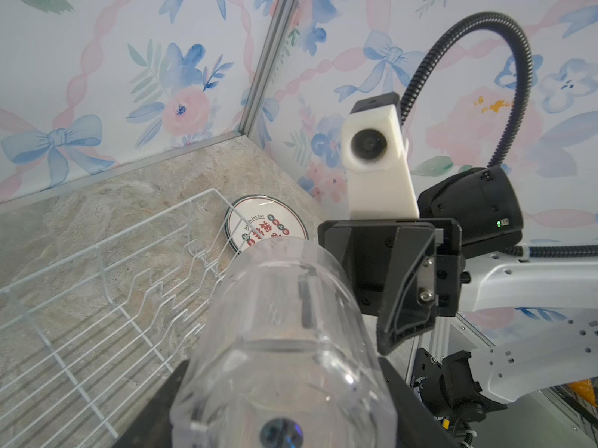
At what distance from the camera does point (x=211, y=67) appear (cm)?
Approximately 57.8 centimeters
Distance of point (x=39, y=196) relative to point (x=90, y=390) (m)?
Approximately 0.322 meters
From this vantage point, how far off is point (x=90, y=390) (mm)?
Approximately 294 millimeters
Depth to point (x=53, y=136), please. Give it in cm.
Approximately 39.0 centimeters
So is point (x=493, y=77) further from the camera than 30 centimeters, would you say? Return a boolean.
True
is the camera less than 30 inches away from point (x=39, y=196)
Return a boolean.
True
